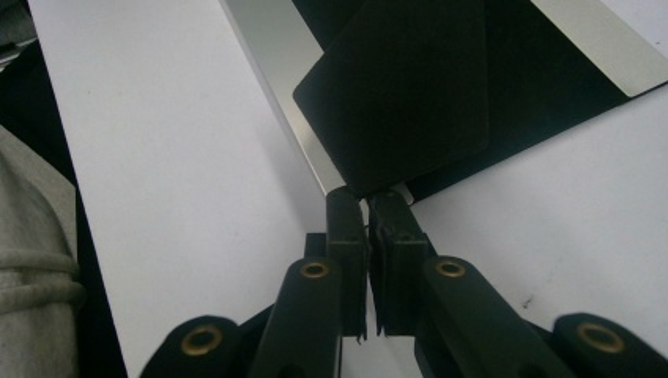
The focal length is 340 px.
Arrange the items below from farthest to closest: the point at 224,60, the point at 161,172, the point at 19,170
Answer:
the point at 19,170 → the point at 224,60 → the point at 161,172

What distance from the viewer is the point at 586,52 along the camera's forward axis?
15.5cm

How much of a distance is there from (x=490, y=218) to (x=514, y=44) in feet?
0.285

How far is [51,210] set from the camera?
21.4 centimetres

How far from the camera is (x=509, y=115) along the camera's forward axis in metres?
0.144

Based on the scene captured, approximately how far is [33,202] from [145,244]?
13.3 centimetres

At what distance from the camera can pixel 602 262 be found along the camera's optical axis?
121mm

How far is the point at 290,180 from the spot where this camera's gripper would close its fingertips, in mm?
38

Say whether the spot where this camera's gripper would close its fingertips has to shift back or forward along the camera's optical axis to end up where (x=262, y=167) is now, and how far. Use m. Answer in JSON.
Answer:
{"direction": "forward", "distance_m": 0.027}

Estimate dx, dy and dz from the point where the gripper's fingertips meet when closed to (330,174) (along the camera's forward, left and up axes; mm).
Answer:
(25, 10, 15)

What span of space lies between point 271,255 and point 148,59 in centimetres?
11.6

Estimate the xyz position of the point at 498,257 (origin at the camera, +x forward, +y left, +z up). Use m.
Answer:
(0.123, -0.060, -0.024)

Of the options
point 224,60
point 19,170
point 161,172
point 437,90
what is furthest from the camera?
point 19,170

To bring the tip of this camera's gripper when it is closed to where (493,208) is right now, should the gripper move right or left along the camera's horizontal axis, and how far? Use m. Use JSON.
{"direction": "right", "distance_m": 0.052}

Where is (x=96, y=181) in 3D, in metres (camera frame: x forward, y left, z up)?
(0.140, 0.097, 0.003)

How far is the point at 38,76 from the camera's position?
0.245 m

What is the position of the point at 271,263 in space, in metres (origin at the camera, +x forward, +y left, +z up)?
(0.125, 0.022, -0.027)

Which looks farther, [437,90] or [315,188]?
[315,188]

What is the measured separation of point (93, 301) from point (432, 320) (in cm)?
21.3

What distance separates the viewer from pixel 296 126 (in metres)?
0.146

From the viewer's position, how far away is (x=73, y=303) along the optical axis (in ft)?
0.635

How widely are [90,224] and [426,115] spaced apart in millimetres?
131

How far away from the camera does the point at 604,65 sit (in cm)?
15.2

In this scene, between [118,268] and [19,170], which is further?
[19,170]

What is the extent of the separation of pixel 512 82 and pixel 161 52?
0.164 m

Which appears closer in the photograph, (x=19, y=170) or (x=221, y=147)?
(x=221, y=147)

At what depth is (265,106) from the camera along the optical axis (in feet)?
0.495
